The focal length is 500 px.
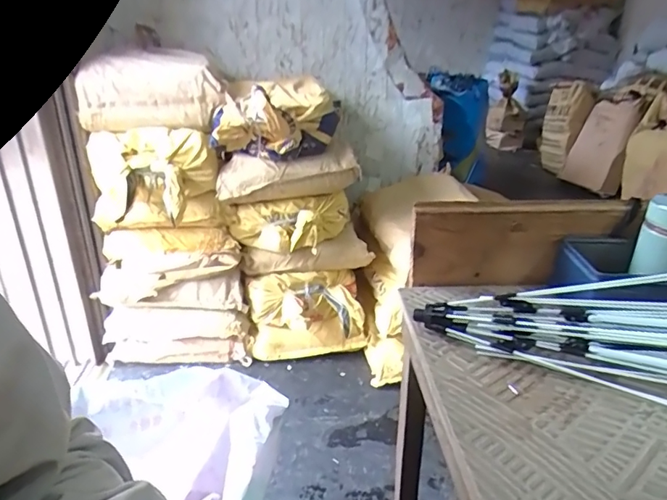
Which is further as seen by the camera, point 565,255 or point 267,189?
point 267,189

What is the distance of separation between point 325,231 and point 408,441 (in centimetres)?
117.1

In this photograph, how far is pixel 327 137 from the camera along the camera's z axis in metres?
1.56

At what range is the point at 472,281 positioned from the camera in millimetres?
584

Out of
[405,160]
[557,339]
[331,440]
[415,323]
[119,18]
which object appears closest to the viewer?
[557,339]

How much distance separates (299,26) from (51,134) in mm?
979

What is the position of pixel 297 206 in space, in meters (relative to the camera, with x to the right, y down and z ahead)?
(-0.119, -0.145, 1.655)

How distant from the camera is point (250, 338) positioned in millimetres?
1764

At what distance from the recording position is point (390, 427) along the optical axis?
1508mm

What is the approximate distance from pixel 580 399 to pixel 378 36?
6.225ft

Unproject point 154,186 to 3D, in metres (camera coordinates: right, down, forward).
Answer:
(-0.541, -0.191, 1.512)

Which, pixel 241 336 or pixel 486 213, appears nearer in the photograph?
pixel 486 213

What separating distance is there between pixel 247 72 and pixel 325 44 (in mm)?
337

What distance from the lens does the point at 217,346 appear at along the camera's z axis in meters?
1.74

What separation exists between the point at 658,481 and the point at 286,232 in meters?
1.32

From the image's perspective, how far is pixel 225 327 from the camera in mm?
1708

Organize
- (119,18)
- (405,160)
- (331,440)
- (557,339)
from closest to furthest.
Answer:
(557,339) → (331,440) → (119,18) → (405,160)

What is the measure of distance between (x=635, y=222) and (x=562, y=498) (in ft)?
1.15

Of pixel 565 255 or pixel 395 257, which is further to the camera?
pixel 395 257

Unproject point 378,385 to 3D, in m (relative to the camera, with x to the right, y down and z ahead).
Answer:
(0.151, 0.452, 1.667)

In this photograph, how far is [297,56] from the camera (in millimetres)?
1958

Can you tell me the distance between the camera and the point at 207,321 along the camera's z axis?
5.578 ft

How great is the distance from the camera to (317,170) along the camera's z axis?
160.0cm
